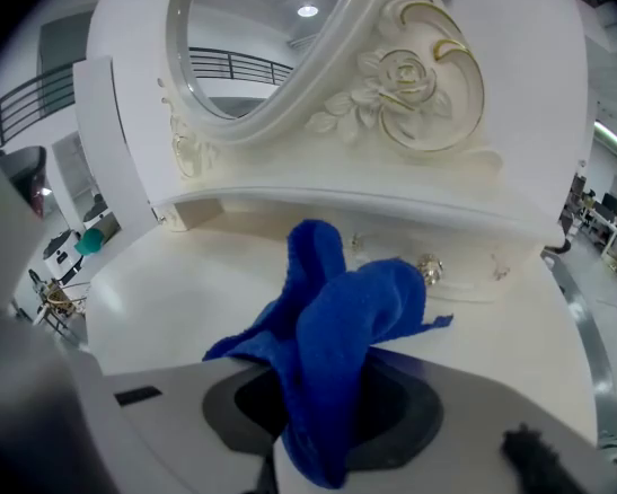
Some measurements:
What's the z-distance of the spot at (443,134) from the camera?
5.2 inches.
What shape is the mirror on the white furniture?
Rounded, like an oval
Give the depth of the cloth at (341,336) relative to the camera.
2.7 inches.
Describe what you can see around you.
My gripper is holding a crumpled blue cloth over an ornate white dressing table with a mirror and carved floral decoration trimmed in gold. A drawer with a shiny knob sits below the mirror. In the background there is a bright indoor space with a dark railing and cluttered equipment on both sides.
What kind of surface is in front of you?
It is the smooth white top of a dressing table.
